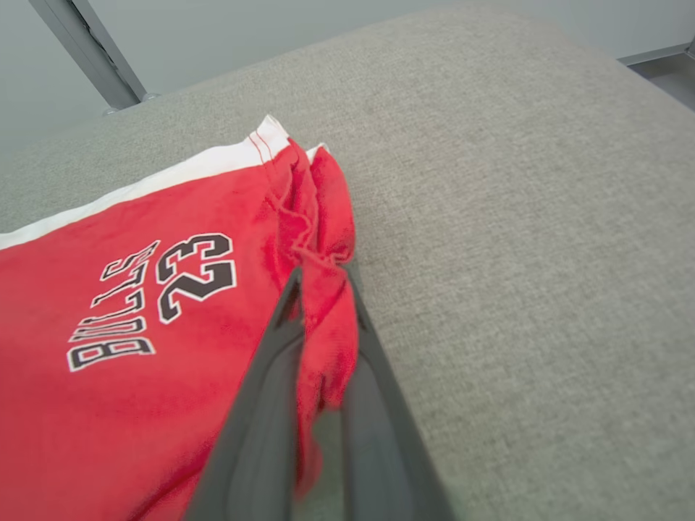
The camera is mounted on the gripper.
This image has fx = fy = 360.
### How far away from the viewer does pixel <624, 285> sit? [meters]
About 0.124 m.

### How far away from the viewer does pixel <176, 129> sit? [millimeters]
About 217 mm.

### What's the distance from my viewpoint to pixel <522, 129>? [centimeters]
About 17.5 cm.

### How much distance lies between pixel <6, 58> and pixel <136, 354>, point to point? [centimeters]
About 57.5 cm.

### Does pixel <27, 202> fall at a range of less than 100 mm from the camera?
No.

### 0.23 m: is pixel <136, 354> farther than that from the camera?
No.

